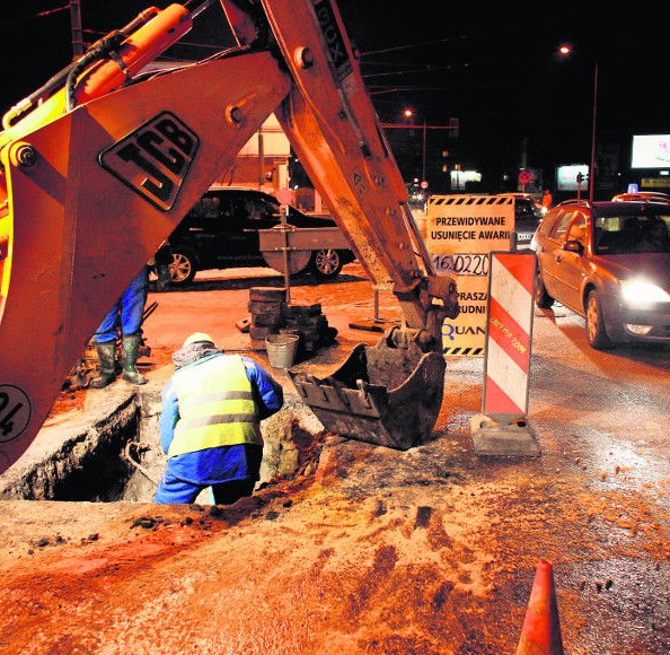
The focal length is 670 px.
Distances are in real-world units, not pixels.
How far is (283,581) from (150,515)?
1242mm

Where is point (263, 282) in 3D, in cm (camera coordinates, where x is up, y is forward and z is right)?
(106, 1601, -171)

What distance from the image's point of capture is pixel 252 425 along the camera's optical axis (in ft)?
15.0

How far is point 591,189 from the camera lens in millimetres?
30497

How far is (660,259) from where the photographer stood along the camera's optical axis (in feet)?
28.5

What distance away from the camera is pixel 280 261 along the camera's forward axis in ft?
37.5

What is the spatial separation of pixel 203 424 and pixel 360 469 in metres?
1.26

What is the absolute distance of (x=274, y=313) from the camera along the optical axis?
29.2 feet

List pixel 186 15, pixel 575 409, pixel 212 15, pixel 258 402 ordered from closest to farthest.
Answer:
pixel 186 15 → pixel 258 402 → pixel 575 409 → pixel 212 15

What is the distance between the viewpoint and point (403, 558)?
372 centimetres

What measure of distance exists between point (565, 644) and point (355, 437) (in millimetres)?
2589

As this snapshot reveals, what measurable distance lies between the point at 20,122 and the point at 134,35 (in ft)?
2.13

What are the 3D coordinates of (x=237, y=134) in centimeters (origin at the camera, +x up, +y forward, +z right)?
(91, 319, -46)

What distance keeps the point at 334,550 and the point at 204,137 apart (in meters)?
2.34

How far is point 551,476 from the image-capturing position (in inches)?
192

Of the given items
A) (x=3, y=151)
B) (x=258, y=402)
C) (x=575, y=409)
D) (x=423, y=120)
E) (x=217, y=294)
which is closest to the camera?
(x=3, y=151)

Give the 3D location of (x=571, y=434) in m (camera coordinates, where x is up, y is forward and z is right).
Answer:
(-0.91, 5.74, 2.01)

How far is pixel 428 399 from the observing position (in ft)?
17.6

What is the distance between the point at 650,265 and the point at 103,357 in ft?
22.1

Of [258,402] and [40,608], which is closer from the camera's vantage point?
[40,608]

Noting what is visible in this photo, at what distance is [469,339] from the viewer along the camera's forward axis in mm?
7522

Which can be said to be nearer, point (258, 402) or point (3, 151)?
point (3, 151)

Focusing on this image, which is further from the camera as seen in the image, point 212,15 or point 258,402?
point 212,15
